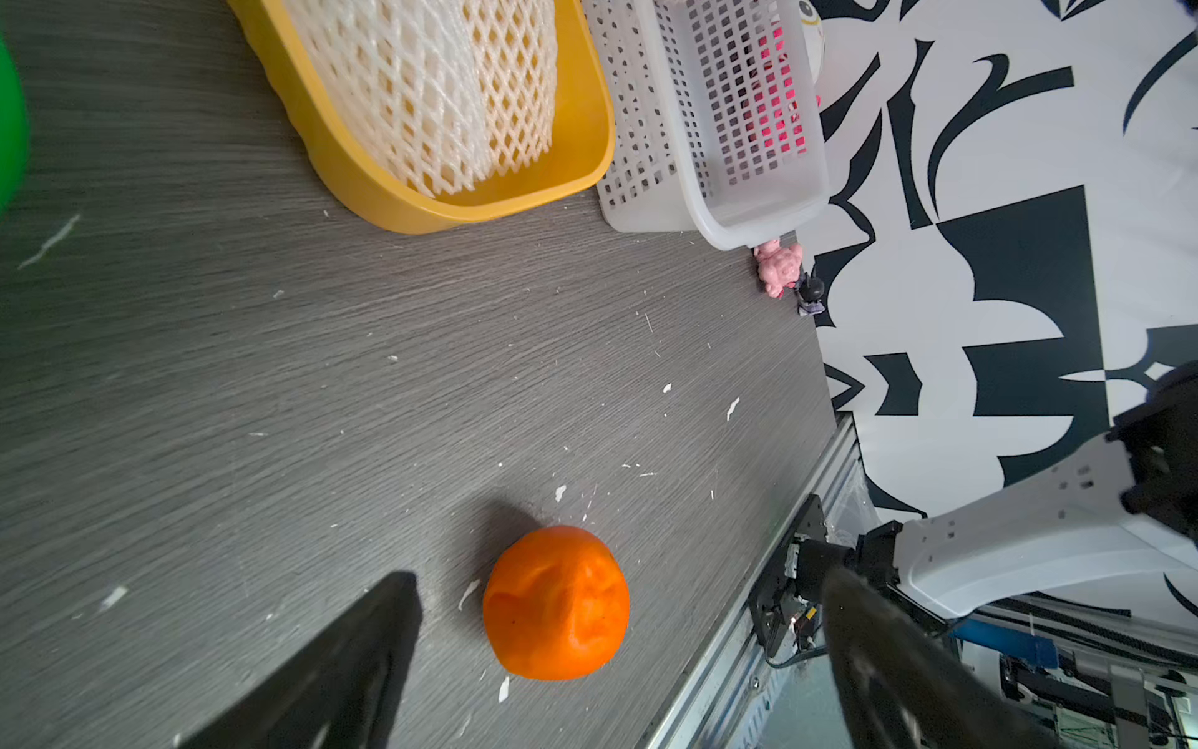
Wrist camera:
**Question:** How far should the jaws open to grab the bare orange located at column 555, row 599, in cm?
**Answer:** Looks like 7.7 cm.

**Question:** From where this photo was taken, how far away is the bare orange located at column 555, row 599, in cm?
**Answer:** Roughly 20.4 cm from the viewpoint.

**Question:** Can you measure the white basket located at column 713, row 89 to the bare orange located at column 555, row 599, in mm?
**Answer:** Looks like 453 mm.

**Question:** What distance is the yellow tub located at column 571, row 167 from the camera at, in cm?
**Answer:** The yellow tub located at column 571, row 167 sits about 24.2 cm away.

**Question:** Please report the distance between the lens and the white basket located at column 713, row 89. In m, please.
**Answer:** 0.430 m from the camera.

